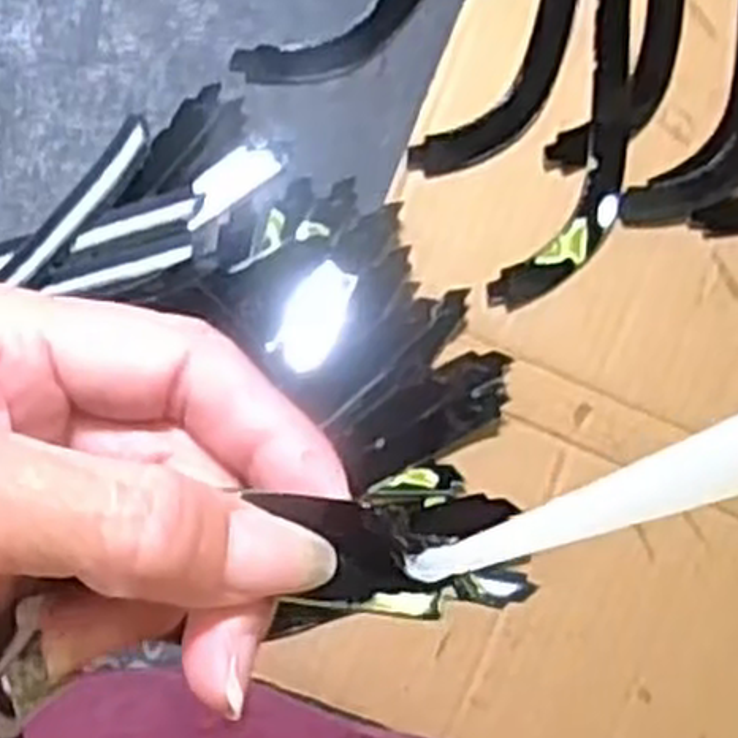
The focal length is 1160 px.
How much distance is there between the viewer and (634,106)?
2.040 feet

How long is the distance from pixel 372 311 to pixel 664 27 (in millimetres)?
209

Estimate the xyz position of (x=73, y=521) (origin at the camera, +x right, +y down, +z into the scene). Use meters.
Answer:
(-0.043, 0.022, 0.162)

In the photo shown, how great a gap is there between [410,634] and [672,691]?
135 millimetres

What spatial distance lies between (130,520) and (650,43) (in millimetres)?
526

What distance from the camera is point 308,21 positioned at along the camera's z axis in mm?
605

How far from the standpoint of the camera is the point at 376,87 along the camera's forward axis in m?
0.60

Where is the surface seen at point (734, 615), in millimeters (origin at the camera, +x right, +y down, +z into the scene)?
(182, 125, 594)

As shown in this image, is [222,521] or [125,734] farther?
[125,734]

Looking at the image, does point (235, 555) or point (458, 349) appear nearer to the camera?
point (235, 555)

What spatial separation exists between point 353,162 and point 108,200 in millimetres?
122

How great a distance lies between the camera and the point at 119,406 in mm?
193

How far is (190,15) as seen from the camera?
1.947 feet

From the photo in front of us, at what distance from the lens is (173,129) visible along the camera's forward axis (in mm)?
574

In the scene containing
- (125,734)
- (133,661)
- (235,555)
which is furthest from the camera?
(133,661)

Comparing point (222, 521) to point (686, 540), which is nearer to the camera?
point (222, 521)

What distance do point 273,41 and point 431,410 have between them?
7.75 inches

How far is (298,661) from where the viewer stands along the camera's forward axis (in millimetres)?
555

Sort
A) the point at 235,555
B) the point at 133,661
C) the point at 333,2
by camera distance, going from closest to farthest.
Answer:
the point at 235,555
the point at 133,661
the point at 333,2

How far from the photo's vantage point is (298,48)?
0.60 m

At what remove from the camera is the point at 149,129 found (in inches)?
22.63

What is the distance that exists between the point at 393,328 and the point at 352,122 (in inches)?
4.21

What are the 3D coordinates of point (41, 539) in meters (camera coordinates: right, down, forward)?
(-0.047, 0.024, 0.162)
